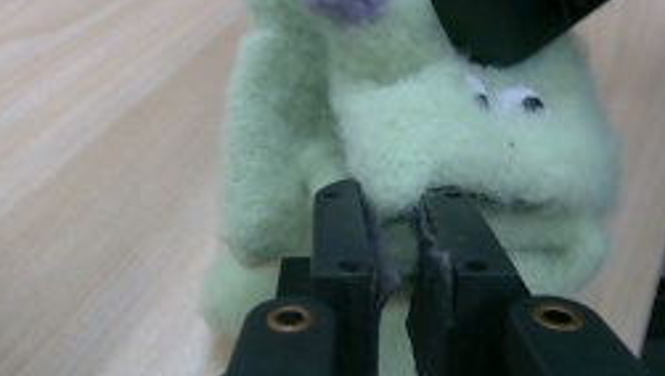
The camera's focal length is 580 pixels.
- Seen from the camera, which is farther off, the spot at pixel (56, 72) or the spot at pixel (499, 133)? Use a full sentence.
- Of the two, the spot at pixel (56, 72) and the spot at pixel (499, 133), the farther is the spot at pixel (56, 72).
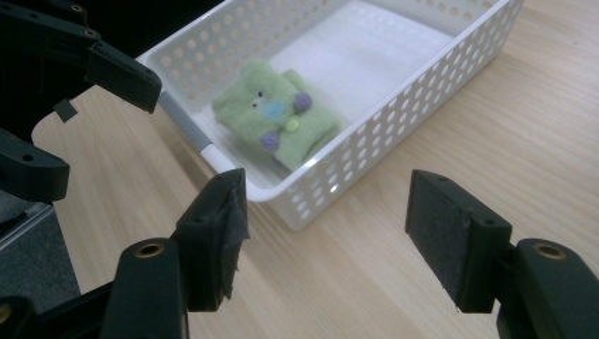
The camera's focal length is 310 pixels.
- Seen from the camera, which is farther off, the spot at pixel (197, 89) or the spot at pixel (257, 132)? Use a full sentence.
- Of the two, the spot at pixel (197, 89) and the spot at pixel (257, 132), the farther is the spot at pixel (197, 89).
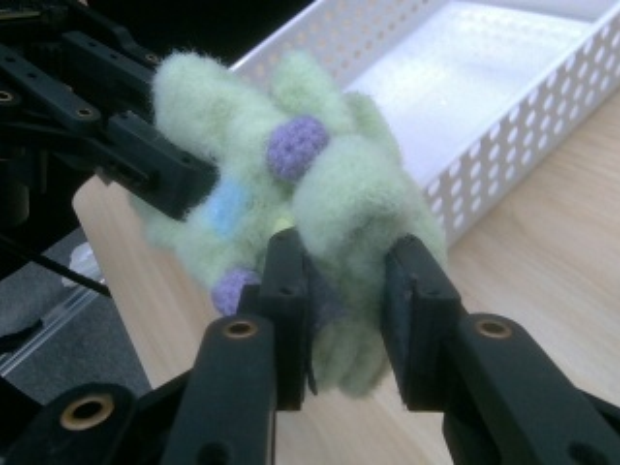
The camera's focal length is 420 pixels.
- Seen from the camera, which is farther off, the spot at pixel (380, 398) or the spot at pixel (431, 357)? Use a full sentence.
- Of the two, the spot at pixel (380, 398) and the spot at pixel (431, 357), the farther is the spot at pixel (380, 398).
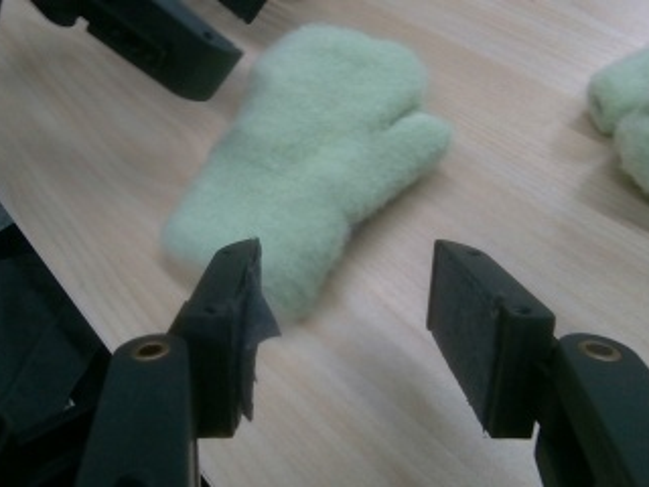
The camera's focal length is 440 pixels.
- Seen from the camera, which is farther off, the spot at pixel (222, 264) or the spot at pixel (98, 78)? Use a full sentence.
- Of the two, the spot at pixel (222, 264) and the spot at pixel (98, 78), the farther is the spot at pixel (98, 78).
